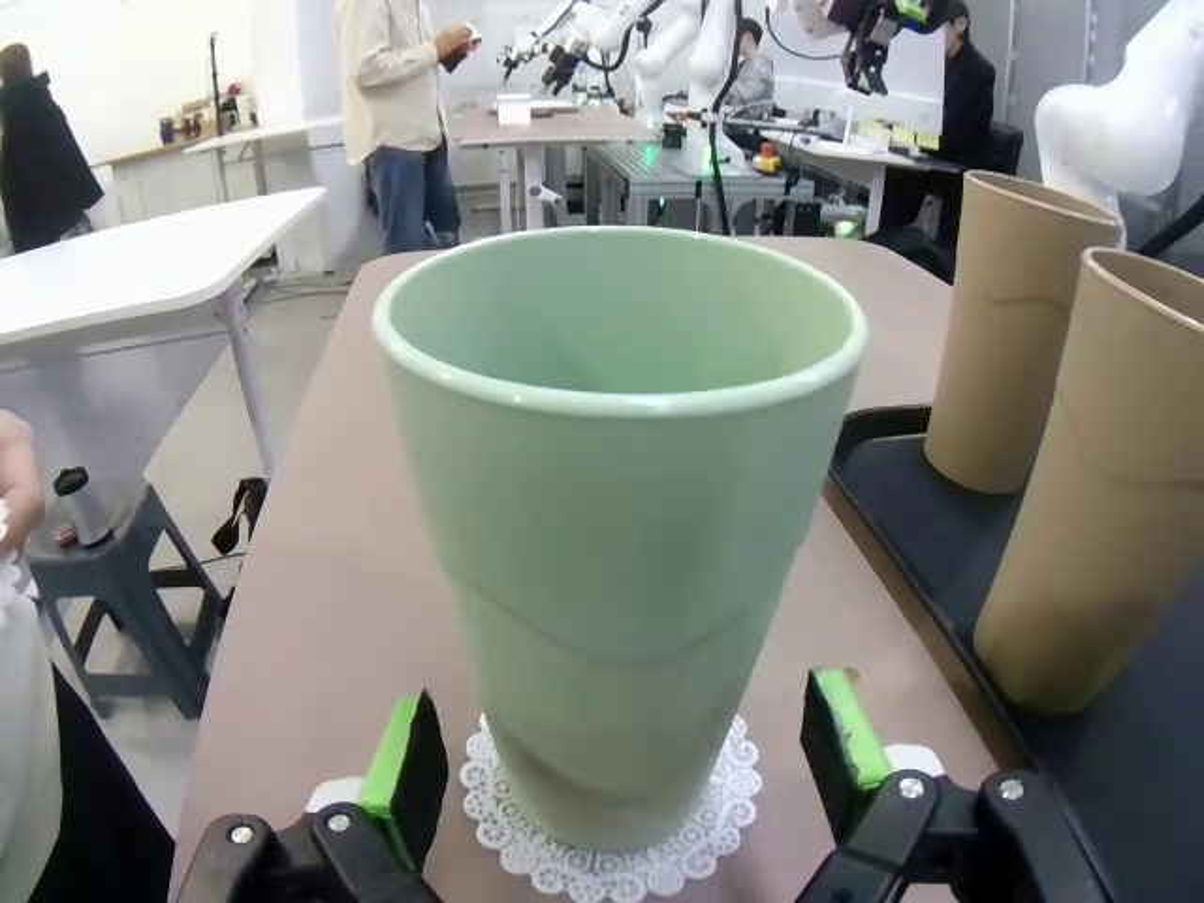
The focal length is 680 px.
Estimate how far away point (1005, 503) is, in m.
0.32
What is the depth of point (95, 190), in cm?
275.9
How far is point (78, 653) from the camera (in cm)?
104.3
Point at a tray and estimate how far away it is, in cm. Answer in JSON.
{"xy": [1122, 760], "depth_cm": 18.6}
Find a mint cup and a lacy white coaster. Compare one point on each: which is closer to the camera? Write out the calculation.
Mint cup: at (625, 550), depth: about 10.1 cm
Lacy white coaster: at (659, 870), depth: about 17.6 cm
Compare the depths: 10.1 < 17.6
Answer: mint cup
